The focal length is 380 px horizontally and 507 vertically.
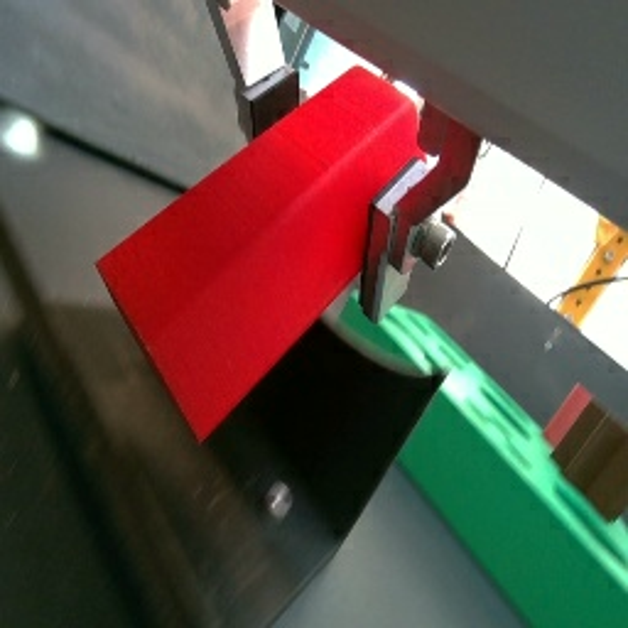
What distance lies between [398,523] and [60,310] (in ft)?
0.592

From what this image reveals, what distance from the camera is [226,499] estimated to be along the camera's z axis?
0.439 feet

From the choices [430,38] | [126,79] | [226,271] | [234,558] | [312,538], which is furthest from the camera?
[126,79]

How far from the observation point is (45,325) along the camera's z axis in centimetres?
14.1

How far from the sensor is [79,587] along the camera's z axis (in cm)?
9.4

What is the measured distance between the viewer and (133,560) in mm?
103

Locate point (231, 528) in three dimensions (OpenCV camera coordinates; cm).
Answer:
(-2.5, 5.3, 12.6)

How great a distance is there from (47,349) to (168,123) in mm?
278

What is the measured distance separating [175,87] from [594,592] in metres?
0.440

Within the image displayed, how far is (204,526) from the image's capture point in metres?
0.121

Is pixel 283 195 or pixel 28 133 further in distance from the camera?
pixel 28 133

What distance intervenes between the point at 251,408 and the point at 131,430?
2.38 inches

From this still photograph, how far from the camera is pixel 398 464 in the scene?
0.851 feet

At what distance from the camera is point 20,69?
0.257 meters

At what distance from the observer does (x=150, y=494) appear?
117 millimetres

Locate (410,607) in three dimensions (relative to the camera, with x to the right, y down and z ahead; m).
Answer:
(0.046, 0.097, 0.167)

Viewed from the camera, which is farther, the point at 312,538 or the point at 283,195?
the point at 312,538

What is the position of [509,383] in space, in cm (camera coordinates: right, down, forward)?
(27.0, 7.0, 50.8)

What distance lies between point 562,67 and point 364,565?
159mm

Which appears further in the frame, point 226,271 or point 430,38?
point 226,271

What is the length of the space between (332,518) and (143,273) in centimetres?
10.7

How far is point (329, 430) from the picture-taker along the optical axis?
0.159 m

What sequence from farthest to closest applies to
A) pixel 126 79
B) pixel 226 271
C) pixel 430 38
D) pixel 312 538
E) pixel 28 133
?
pixel 126 79, pixel 28 133, pixel 312 538, pixel 226 271, pixel 430 38
